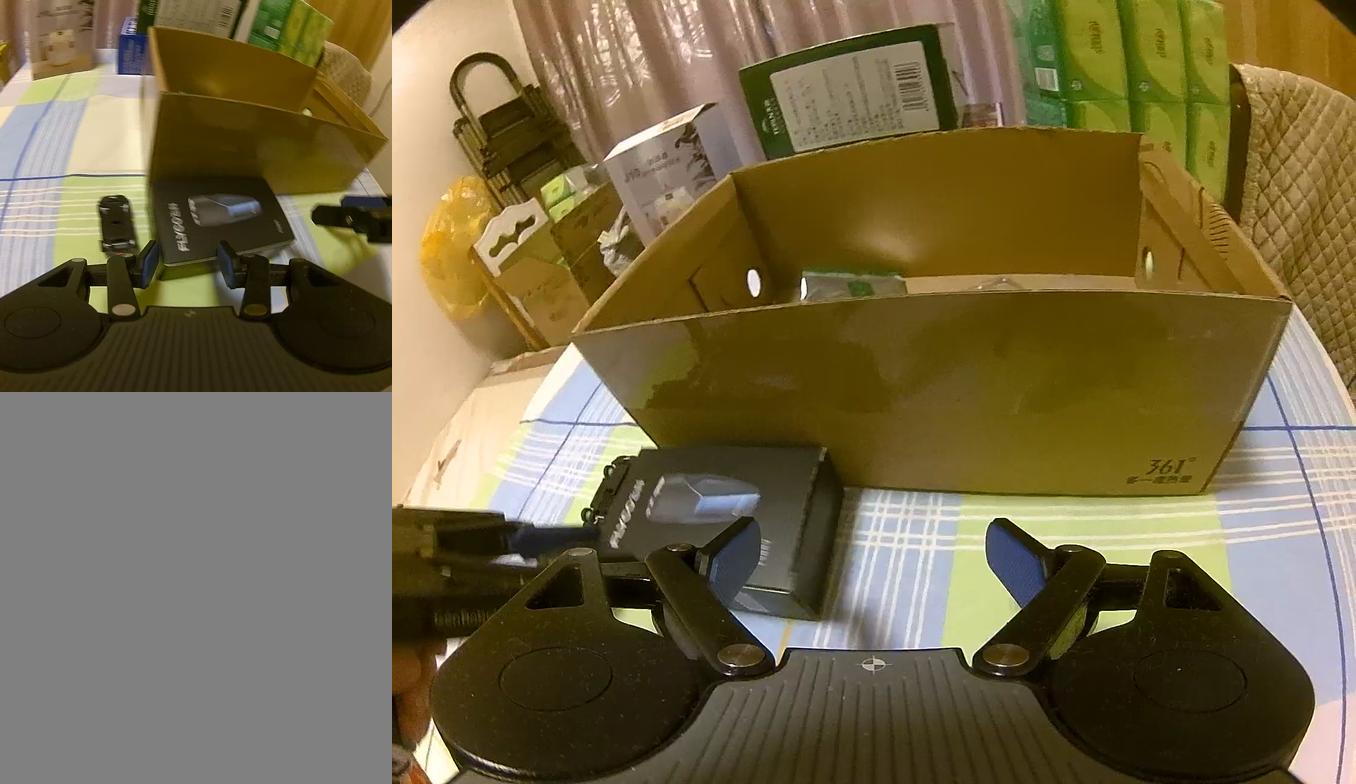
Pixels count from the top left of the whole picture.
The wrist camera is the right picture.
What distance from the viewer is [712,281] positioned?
316 mm

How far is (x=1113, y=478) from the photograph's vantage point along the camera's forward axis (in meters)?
0.196

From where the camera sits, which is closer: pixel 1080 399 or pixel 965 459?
pixel 1080 399

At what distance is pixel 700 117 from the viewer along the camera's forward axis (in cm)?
41.5

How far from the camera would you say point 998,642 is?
0.060 meters

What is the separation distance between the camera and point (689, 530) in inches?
7.93

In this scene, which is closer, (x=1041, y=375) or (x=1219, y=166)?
(x=1041, y=375)

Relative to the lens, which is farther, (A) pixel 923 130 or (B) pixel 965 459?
(A) pixel 923 130

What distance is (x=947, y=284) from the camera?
35.9 centimetres

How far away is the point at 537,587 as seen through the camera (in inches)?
2.58

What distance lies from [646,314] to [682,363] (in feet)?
0.300

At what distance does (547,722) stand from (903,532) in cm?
20.3

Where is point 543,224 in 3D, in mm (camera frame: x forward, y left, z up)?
(1061, 1050, 616)

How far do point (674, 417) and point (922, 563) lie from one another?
154 mm

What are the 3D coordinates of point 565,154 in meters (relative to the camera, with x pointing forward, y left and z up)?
(1.324, 1.289, 1.106)

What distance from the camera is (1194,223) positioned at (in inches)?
6.82

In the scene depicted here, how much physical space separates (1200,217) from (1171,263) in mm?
62
